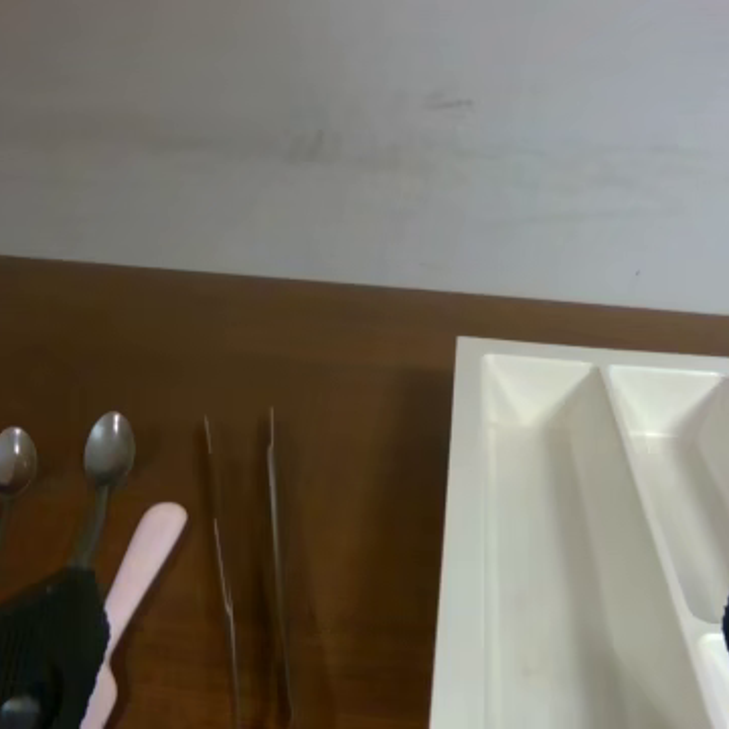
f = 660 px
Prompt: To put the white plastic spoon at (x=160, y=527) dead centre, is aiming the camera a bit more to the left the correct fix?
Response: Yes

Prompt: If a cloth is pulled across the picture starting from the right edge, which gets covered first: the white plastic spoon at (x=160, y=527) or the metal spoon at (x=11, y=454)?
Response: The white plastic spoon

